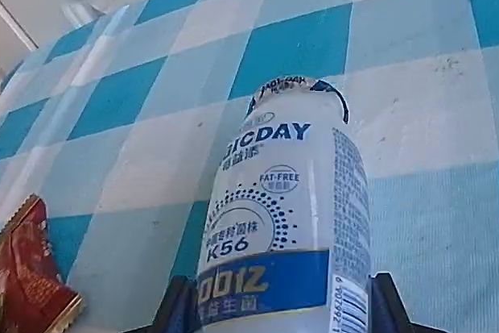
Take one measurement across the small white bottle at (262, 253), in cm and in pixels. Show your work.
Real size ≈ 3.8 cm
Opposite edges: (201, 251), (369, 258)
Size in pixels = sqrt((369 - 201)^2 + (258 - 251)^2) = 168 px
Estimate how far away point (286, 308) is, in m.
0.094
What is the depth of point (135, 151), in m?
0.232
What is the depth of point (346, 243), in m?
0.108
